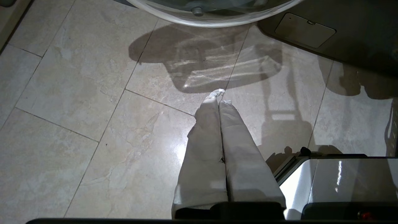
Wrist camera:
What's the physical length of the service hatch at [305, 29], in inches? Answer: Taking its longest dimension, the service hatch at [305, 29] measures about 6.4 in.
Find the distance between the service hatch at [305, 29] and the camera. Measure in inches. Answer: The service hatch at [305, 29] is at a depth of 25.7 in.
